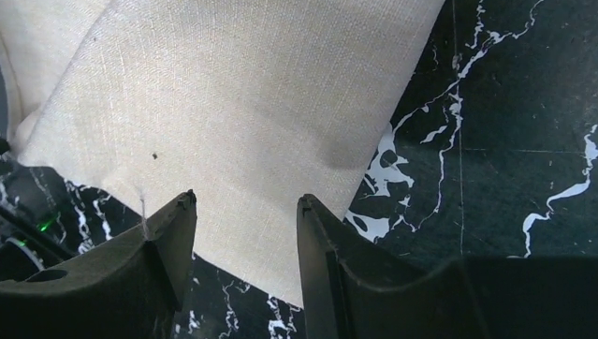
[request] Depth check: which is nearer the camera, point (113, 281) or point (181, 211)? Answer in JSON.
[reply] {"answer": "point (113, 281)"}
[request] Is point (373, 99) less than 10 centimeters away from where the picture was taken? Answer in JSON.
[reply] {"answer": false}
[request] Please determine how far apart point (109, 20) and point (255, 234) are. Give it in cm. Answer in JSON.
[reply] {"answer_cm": 13.1}
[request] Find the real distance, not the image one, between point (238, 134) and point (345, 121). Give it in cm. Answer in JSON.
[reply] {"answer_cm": 5.8}
